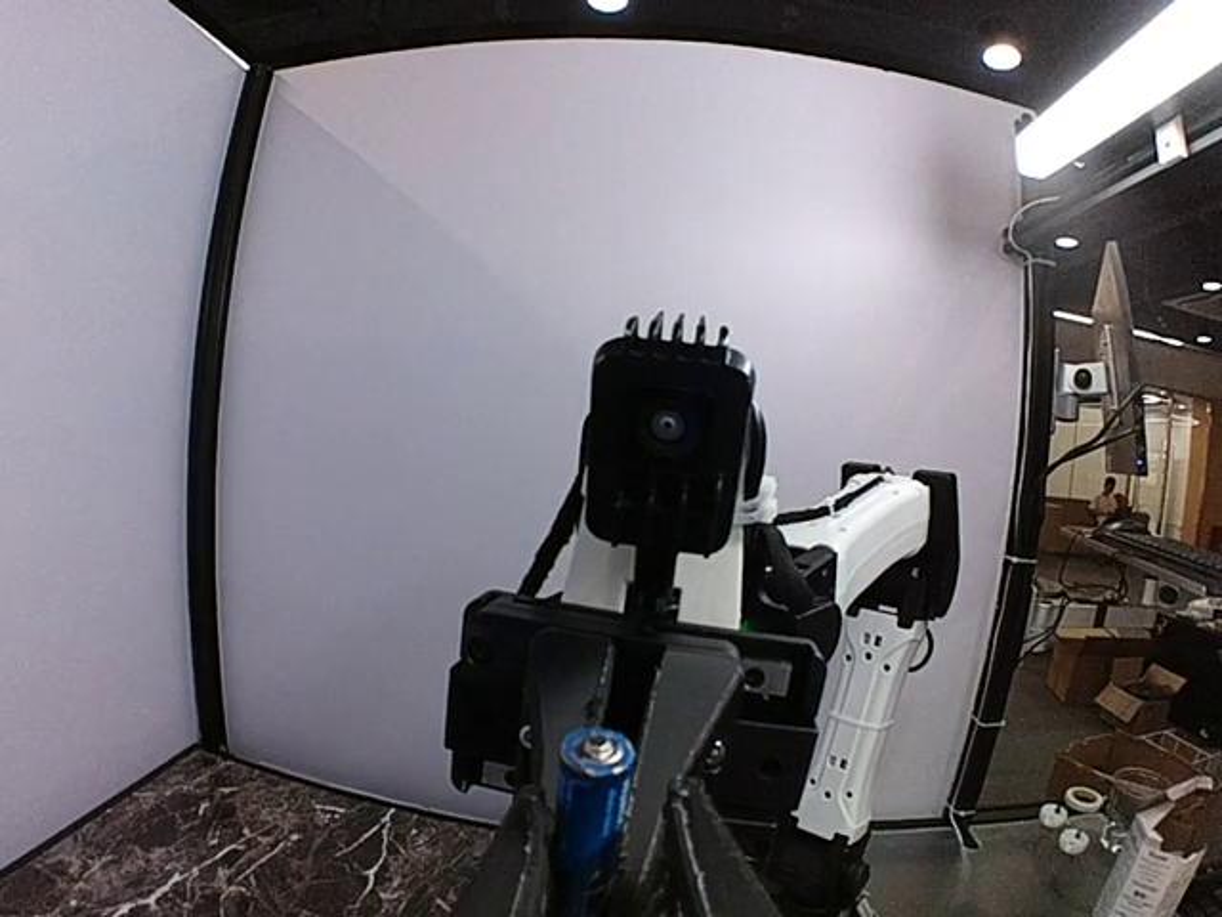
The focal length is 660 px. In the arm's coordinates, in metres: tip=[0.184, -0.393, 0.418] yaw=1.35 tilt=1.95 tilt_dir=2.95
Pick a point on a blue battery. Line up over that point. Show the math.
Blue battery: at (596, 755)
Where the gripper would land: (605, 857)
Error right in the picture: about -0.003 m
Error up in the picture: about -0.008 m (measured parallel to the ground, though from here the point appears above the landing spot)
Picture right, in the arm's axes = (cos(yaw), sin(yaw)) = (cos(1.35), sin(1.35)) = (0.219, 0.976)
Picture up, in the arm's axes = (-sin(yaw), cos(yaw)) = (-0.976, 0.219)
Move = error right * picture right + error up * picture up = -0.003 * (0.219, 0.976) + (-0.008) * (-0.976, 0.219) = (0.007, -0.005) m
Goal = tip + move = (0.184, -0.393) + (0.007, -0.005) = (0.191, -0.398) m
Distance to move = sqrt(0.007^2 + (-0.005)^2) = 0.009 m
Lined up before moving (within 0.02 m)? 0.009 < 0.02, so yes
